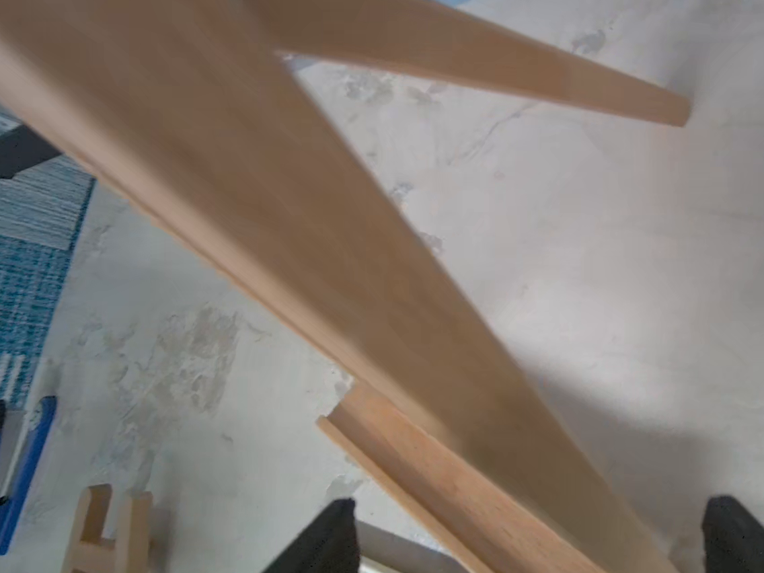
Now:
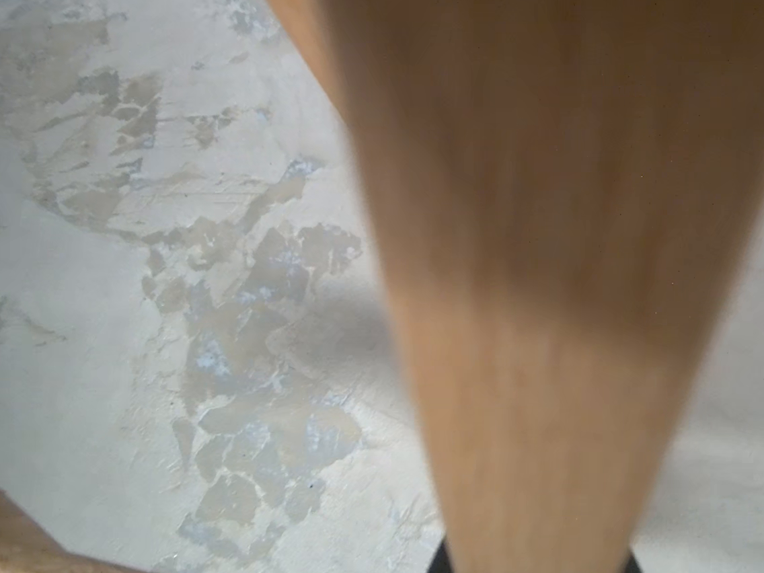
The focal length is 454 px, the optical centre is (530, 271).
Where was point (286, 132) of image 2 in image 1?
[387, 168]
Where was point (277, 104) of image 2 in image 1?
[379, 148]
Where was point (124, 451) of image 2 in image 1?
[308, 407]
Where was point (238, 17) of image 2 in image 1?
[349, 86]
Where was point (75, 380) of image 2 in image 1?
[277, 363]
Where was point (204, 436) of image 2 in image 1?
hidden
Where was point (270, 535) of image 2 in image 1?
hidden
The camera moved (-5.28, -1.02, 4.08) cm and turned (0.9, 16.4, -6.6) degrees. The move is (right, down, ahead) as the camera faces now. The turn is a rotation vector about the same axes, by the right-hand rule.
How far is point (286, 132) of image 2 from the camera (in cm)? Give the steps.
Same point in image 1: (387, 168)
Lens distortion: small, but non-square pixels can throw off triangulation
Depth by eye ≈ 26.4 cm
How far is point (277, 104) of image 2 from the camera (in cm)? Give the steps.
Same point in image 1: (379, 148)
Lens distortion: small, but non-square pixels can throw off triangulation
Depth by eye ≈ 27.1 cm
